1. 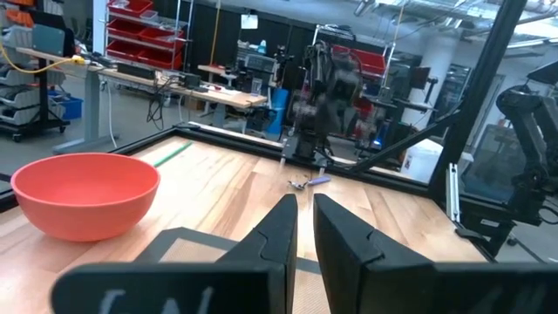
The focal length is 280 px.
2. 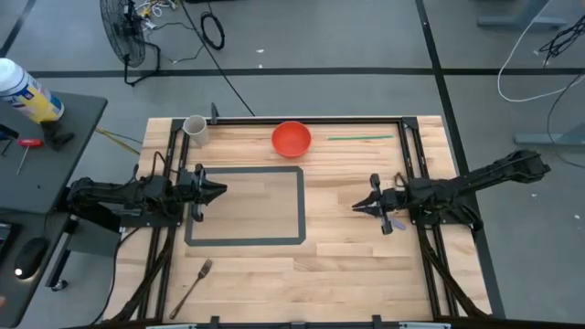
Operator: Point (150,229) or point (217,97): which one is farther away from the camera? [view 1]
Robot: Point (217,97).
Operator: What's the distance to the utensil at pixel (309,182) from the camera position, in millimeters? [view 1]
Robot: ~667 millimetres.
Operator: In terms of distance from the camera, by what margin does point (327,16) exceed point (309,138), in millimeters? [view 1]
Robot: ~3823 millimetres.
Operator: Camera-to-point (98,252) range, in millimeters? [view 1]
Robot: ~326 millimetres.
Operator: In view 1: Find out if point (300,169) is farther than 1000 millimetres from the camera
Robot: No.
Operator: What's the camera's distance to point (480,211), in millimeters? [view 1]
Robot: ~734 millimetres.
